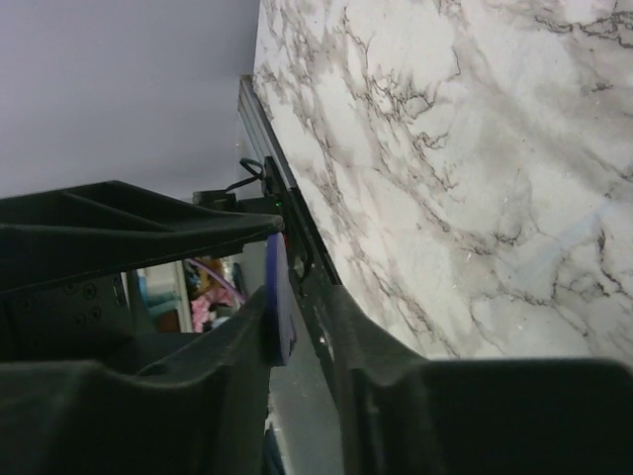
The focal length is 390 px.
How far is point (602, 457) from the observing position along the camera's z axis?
0.029 metres

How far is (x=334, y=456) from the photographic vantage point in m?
0.518

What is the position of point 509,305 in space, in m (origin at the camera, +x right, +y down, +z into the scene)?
(0.107, 0.037, 0.216)

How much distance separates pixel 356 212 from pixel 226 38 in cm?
43.8

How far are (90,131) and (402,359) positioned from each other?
29.93 inches

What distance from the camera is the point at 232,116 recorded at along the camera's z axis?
0.746m

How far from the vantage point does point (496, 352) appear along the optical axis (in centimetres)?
23.1

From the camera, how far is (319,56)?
390mm

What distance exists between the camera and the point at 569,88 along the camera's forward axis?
168mm

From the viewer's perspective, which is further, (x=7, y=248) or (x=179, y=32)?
(x=179, y=32)

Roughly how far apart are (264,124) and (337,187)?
25.5 cm

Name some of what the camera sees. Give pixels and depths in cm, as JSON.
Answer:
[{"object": "disc", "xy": [278, 297], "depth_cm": 12.3}]

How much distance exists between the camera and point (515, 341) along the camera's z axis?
8.53 inches

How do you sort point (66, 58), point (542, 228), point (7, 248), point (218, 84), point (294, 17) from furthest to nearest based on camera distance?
1. point (218, 84)
2. point (66, 58)
3. point (294, 17)
4. point (542, 228)
5. point (7, 248)

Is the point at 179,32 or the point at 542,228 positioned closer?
the point at 542,228

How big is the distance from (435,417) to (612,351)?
18.5 centimetres

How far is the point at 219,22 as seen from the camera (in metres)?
0.602

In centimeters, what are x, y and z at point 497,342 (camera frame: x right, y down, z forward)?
(10.6, 6.1, 22.8)
